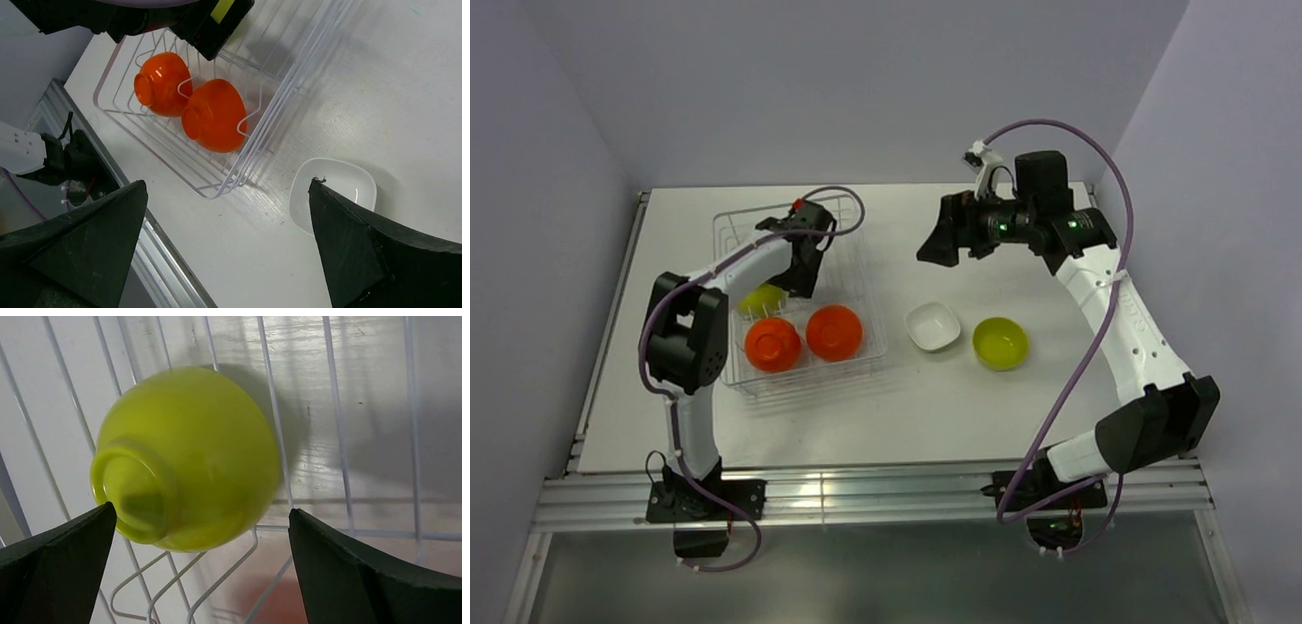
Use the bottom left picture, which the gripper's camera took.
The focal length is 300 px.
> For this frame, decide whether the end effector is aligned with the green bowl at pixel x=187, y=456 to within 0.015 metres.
No
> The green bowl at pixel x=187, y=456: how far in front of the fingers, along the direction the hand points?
Approx. 0.011 metres.
